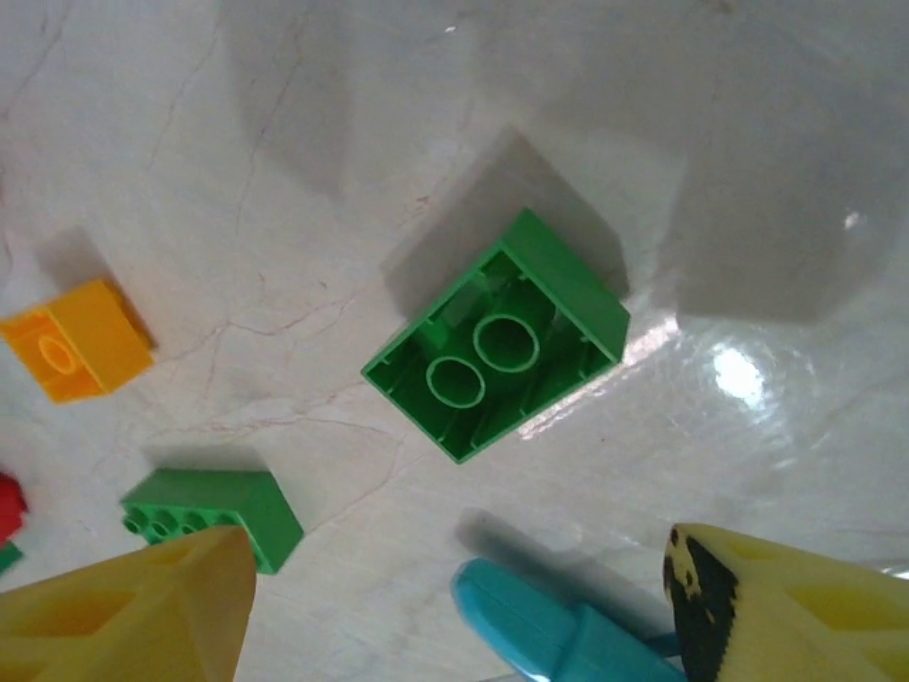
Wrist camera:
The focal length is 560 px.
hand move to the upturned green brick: right 0.01 m / up 0.02 m / forward 0.04 m
